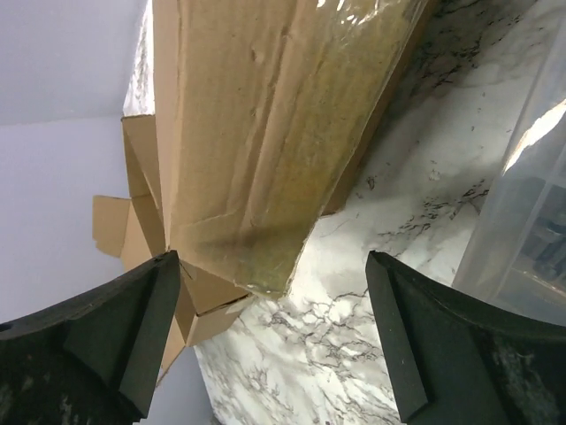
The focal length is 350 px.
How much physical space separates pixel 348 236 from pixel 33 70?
0.59 meters

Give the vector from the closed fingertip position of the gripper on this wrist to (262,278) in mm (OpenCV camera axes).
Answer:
(-4, 8, 3)

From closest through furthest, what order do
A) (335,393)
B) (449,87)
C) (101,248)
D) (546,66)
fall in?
(546,66)
(449,87)
(335,393)
(101,248)

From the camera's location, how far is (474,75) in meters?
0.14

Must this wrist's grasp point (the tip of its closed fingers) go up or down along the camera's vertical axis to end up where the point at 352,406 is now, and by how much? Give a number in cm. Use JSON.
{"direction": "down", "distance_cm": 13.4}

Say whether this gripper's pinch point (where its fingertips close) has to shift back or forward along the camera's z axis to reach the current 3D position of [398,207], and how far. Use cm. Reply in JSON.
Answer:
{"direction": "forward", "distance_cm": 3.6}

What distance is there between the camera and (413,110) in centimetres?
16.3

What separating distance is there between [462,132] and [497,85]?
2.2 cm

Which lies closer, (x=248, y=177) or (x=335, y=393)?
(x=248, y=177)

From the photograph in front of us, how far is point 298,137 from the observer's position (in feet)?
0.36

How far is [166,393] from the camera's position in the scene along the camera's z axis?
781mm

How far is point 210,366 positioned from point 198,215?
619mm

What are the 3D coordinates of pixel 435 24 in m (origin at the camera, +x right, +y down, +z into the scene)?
(0.063, -0.080, 0.144)

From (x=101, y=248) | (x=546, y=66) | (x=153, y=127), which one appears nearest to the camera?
(x=546, y=66)

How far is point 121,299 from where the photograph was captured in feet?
0.32

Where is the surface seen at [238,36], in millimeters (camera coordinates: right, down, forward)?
(-13, -49, 95)

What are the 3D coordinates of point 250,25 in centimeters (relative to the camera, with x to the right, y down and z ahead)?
(-0.9, -5.1, 9.3)

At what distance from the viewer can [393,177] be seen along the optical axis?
0.602ft

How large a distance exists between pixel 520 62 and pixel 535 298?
0.297ft

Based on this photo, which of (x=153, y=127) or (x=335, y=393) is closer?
(x=335, y=393)

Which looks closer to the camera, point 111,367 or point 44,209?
point 111,367

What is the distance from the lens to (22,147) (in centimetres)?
69.9

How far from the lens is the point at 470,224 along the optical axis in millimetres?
153

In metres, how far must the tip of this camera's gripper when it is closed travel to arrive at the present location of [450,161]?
0.09

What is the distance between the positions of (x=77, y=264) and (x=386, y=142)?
745 mm

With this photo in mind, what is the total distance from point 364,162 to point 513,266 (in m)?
0.09

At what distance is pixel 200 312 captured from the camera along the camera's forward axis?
1.111 feet
